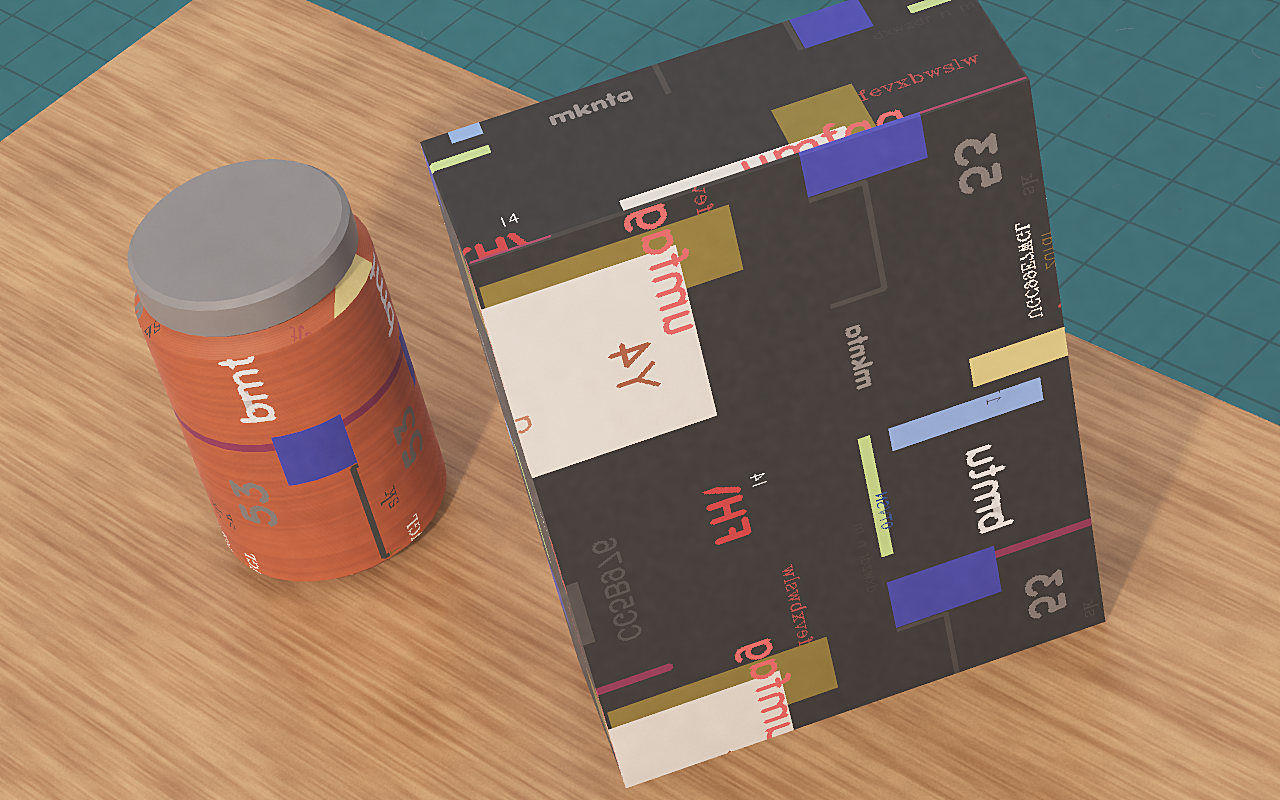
3D distance between the jar at pixel (287,369) and the box at pixel (782,370)	19 cm
depth at point (813,228)	88 cm
measured depth of the box at pixel (782,370)	91 cm
point (747,596) / point (813,228) distance	13 cm
